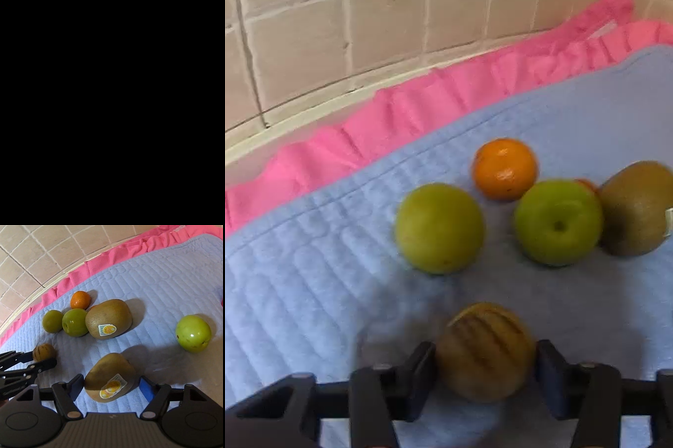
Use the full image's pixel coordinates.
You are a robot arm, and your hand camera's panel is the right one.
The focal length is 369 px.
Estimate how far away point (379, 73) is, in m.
0.270
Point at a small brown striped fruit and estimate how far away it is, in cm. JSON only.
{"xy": [485, 352], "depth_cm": 12.8}
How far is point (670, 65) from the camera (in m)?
0.392
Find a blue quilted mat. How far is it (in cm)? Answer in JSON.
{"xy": [582, 113], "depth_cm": 31.1}
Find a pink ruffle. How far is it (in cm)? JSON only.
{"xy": [384, 113], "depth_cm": 24.7}
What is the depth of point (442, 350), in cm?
13.3
